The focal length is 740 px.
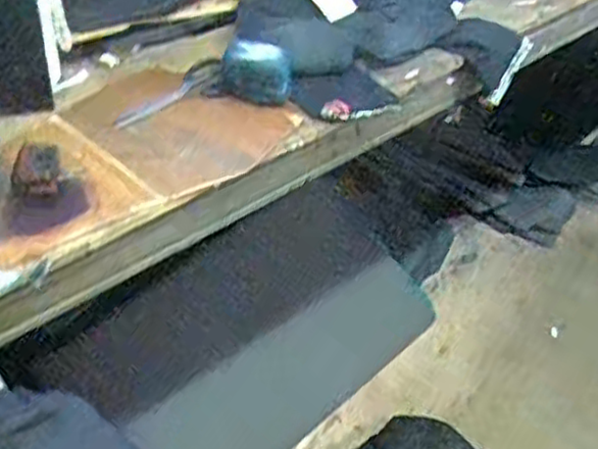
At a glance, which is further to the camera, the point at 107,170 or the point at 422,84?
the point at 422,84

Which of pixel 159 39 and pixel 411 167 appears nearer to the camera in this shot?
pixel 159 39

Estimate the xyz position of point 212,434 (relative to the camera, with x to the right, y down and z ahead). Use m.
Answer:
(-0.197, 0.477, 1.691)

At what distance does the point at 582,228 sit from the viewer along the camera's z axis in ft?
6.705

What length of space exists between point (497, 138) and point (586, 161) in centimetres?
34.4

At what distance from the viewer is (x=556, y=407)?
166.8cm

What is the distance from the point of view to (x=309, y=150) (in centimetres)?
94.7

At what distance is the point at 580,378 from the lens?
5.621ft

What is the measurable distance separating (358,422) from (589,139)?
45.42 inches

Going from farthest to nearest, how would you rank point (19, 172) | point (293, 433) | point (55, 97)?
point (293, 433), point (55, 97), point (19, 172)

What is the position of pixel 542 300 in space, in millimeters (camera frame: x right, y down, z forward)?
(634, 198, 1970)

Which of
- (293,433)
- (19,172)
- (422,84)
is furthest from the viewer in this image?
(293,433)

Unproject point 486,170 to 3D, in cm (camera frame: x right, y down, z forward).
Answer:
(50.8, -14.6, 203.7)

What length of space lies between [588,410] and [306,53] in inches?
41.91

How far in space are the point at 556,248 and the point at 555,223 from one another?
0.067m

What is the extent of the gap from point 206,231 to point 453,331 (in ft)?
3.366

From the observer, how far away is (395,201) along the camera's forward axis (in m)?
1.931

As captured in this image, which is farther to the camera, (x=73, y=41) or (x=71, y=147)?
(x=73, y=41)

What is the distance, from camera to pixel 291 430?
1.751 m

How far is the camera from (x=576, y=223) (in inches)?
80.42

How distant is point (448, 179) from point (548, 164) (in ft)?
1.382

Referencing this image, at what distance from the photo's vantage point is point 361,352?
1.762 metres

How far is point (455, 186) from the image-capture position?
2.005m
